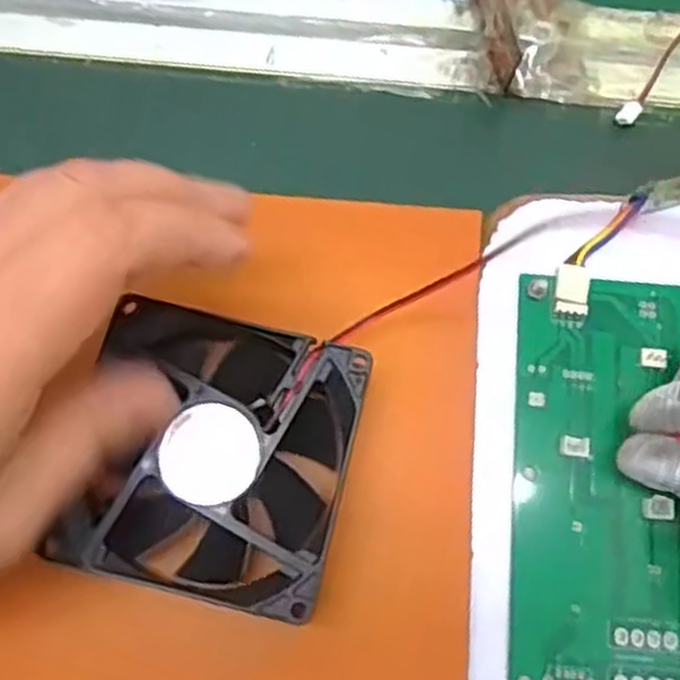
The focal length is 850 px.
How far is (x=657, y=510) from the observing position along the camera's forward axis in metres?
0.272

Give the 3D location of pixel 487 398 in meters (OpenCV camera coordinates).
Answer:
(0.049, 0.019, 0.284)

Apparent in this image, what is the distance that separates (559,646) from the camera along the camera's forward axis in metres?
0.266

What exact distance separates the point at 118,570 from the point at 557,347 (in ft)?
0.510

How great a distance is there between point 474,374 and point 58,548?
139mm

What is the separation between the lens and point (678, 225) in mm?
295

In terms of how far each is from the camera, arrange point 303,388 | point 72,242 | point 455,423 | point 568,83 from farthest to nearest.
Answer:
point 568,83 > point 455,423 > point 303,388 > point 72,242

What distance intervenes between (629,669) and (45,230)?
21.3 centimetres

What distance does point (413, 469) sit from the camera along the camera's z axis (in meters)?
0.276

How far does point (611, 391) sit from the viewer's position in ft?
0.926

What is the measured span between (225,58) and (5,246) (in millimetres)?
175

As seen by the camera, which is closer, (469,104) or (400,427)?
(400,427)

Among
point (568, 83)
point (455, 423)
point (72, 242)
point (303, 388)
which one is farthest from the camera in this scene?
point (568, 83)

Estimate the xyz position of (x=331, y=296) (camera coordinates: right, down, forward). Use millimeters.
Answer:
(-3, -15, 293)

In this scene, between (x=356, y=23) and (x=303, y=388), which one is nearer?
(x=303, y=388)

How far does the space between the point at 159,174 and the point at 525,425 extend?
145 mm

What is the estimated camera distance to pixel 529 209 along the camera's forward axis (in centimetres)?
30.0

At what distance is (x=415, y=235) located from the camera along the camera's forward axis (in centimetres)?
29.2

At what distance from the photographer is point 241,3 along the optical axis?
1.099ft

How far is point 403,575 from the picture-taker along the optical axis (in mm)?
268

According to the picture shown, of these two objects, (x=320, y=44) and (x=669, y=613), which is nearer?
(x=669, y=613)

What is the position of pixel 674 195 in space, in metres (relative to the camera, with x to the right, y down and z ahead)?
(0.118, -0.051, 0.295)

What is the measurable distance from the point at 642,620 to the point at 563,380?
7.8 cm
